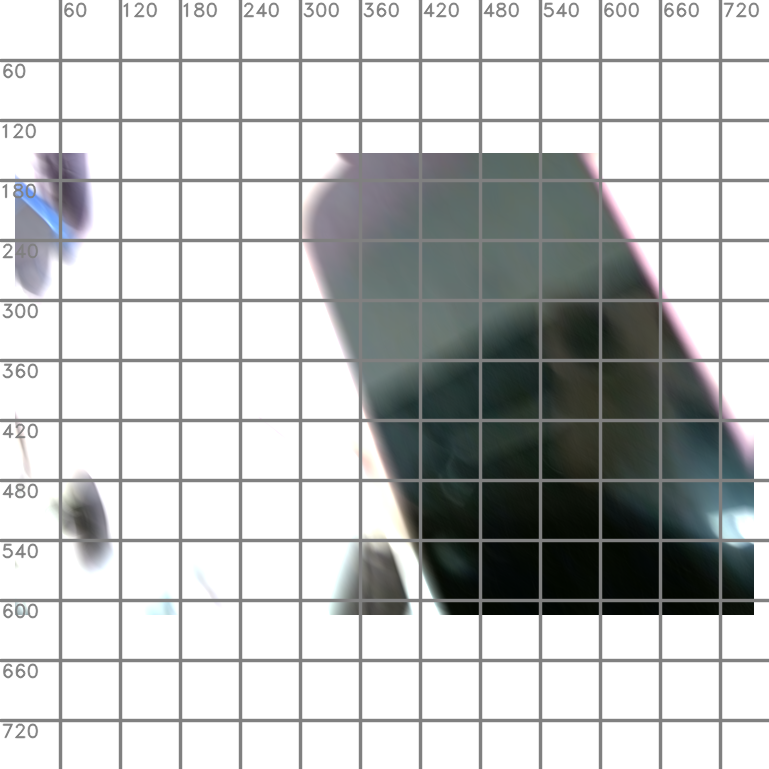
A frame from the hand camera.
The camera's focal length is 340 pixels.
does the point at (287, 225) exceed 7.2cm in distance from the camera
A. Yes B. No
A
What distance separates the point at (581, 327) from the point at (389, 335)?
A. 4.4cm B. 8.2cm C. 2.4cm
A
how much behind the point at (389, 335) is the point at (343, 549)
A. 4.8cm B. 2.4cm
B
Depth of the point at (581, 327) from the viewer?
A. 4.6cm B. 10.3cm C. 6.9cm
C
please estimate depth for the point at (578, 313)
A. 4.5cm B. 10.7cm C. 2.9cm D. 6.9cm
D
